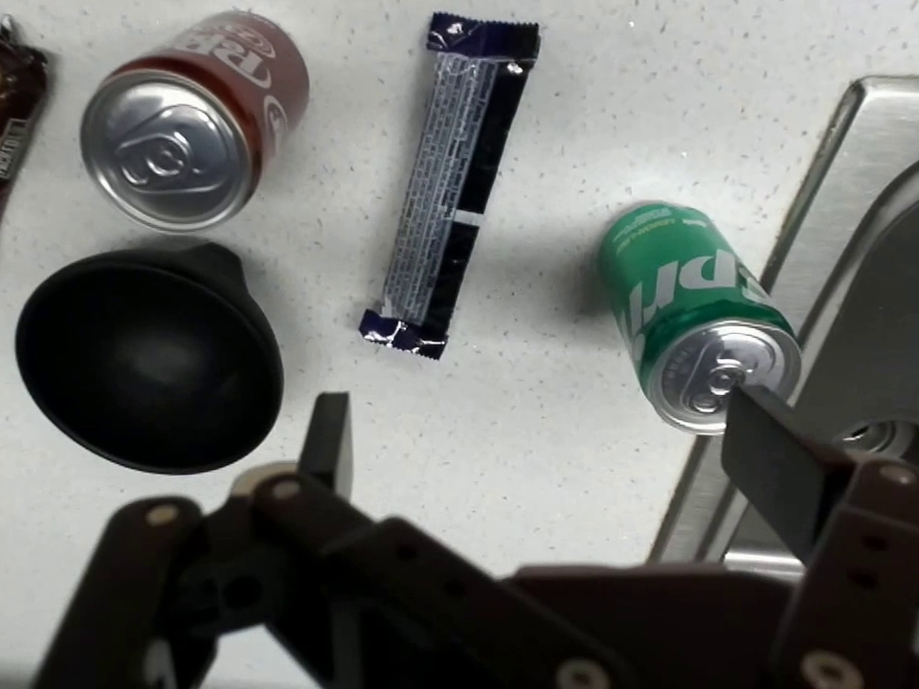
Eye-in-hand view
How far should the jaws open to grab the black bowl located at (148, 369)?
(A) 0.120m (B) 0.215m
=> A
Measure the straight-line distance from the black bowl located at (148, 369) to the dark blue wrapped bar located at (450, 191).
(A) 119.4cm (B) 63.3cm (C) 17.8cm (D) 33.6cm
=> C
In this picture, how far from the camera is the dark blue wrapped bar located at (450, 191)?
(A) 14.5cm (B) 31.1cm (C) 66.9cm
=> B
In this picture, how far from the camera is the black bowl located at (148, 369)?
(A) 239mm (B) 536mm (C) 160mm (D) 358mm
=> D
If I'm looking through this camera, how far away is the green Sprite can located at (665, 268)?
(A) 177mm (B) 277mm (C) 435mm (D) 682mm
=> B
